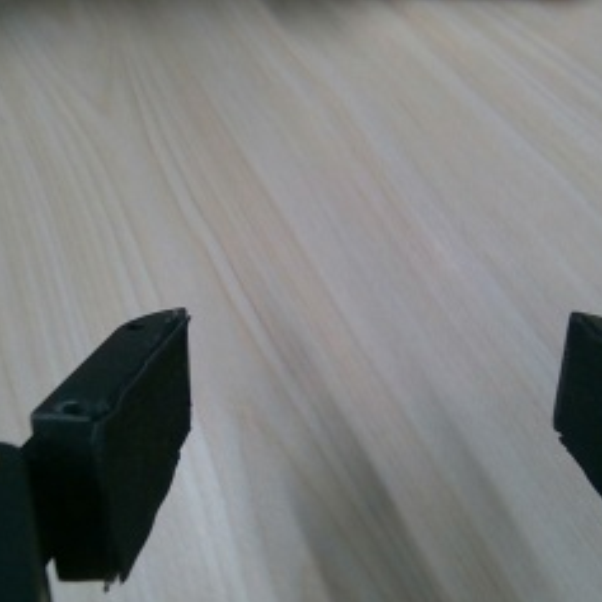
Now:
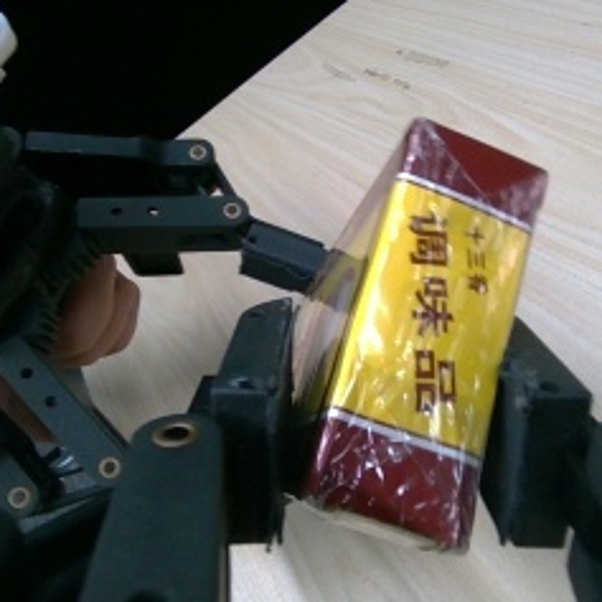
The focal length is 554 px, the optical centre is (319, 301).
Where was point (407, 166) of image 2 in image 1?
out of view
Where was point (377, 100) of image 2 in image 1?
out of view
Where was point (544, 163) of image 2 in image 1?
[595, 11]
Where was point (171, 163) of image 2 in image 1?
moved
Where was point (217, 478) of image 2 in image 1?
on the gripper
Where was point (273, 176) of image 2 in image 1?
out of view
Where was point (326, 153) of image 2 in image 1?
out of view
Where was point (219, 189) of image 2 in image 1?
moved
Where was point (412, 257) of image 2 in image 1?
out of view
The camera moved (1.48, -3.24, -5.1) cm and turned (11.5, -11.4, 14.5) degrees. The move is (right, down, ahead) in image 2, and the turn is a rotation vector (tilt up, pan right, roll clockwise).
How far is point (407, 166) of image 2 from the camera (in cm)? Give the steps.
In image 1: out of view, so can't triangulate
Depth ≈ 8.3 cm
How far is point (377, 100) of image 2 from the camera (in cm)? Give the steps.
In image 1: out of view, so can't triangulate
Depth ≈ 35.4 cm
